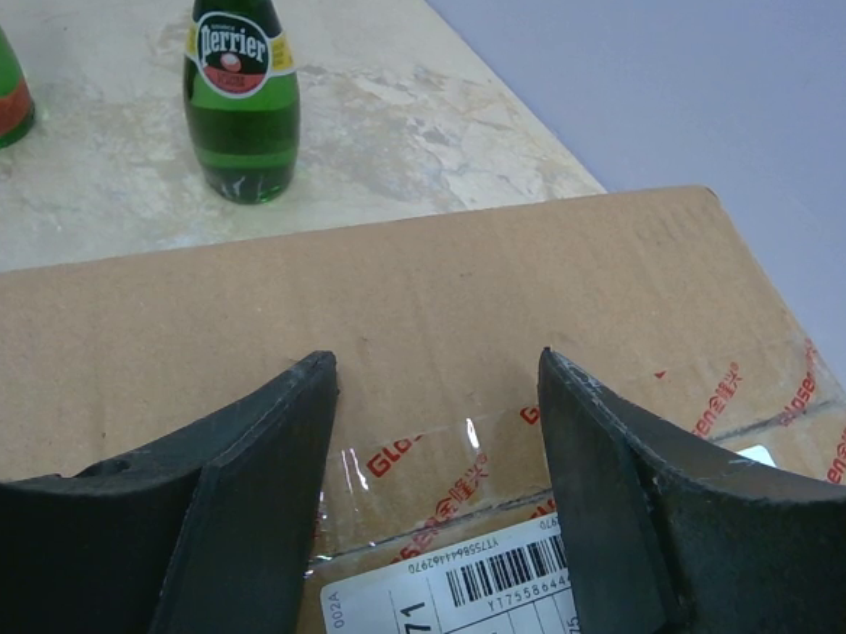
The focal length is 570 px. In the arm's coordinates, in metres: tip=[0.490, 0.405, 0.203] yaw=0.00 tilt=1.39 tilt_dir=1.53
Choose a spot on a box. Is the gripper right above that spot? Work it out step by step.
Box: at (94, 358)
Spot straight below the gripper: (427, 369)
Offset right in the picture: about -0.082 m
Offset up in the picture: about -0.004 m
Picture right, in the arm's axes = (cos(yaw), sin(yaw)) = (cos(0.00), sin(0.00)) = (1.000, 0.000)
Picture up, in the arm's axes = (-sin(yaw), cos(yaw)) = (0.000, 1.000)
Move = offset right * picture right + offset up * picture up = -0.082 * (1.000, 0.000) + (-0.004) * (0.000, 1.000) = (-0.082, -0.004) m
New position = tip + move = (0.490, 0.405) + (-0.082, -0.004) = (0.408, 0.401) m
Distance to move = sqrt((-0.082)^2 + (-0.004)^2) = 0.082 m
Lined up (within 0.02 m)? 0.082 >= 0.02, so no
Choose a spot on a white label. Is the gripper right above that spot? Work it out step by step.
White label: at (500, 582)
Spot straight below the gripper: (427, 369)
Offset right in the picture: about 0.017 m
Offset up in the picture: about -0.052 m
Picture right, in the arm's axes = (cos(yaw), sin(yaw)) = (cos(0.00), sin(0.00)) = (1.000, 0.000)
Picture up, in the arm's axes = (-sin(yaw), cos(yaw)) = (0.000, 1.000)
Move = offset right * picture right + offset up * picture up = 0.017 * (1.000, 0.000) + (-0.052) * (0.000, 1.000) = (0.017, -0.052) m
New position = tip + move = (0.490, 0.405) + (0.017, -0.052) = (0.507, 0.353) m
Distance to move = sqrt(0.017^2 + (-0.052)^2) = 0.055 m
Lined up (within 0.02 m)? 0.055 >= 0.02, so no
